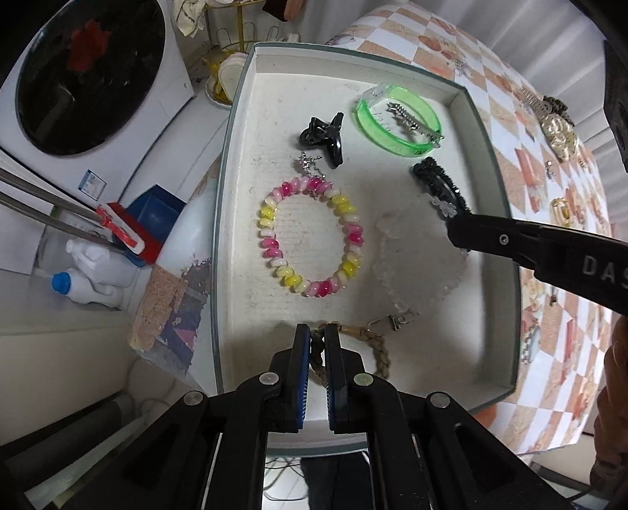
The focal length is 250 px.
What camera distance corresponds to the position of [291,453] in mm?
100

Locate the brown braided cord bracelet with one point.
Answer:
[378,346]

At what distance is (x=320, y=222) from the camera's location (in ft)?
0.512

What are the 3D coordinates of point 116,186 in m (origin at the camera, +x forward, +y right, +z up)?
(0.614, -0.673, 0.245)

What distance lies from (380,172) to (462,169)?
0.094m

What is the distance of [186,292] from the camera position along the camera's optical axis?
14.5 cm

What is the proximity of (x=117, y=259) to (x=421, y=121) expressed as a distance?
0.758 m

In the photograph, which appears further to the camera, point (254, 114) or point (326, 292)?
point (254, 114)

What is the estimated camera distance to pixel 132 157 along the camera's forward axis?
2.066ft

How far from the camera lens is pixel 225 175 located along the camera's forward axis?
0.128 meters

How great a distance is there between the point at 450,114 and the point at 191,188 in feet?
2.537

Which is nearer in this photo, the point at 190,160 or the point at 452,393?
the point at 452,393

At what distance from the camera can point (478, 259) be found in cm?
17.3

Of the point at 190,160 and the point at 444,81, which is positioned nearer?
the point at 444,81

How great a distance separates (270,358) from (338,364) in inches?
2.55

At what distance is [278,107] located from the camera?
172mm

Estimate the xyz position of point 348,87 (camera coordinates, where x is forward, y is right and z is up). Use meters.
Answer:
(0.186, 0.031, 0.155)

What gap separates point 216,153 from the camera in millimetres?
770
